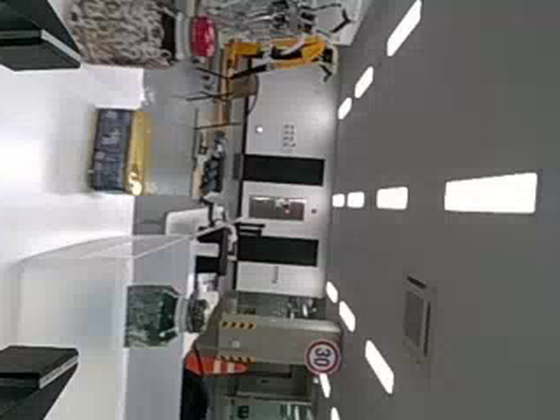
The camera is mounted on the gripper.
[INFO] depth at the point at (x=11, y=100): 1 ft
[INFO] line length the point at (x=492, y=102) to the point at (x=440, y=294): 6 ft
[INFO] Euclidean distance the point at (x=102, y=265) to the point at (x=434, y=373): 14 ft
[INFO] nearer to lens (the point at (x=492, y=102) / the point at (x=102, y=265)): the point at (x=102, y=265)
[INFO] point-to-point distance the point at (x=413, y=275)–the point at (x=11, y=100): 16 ft
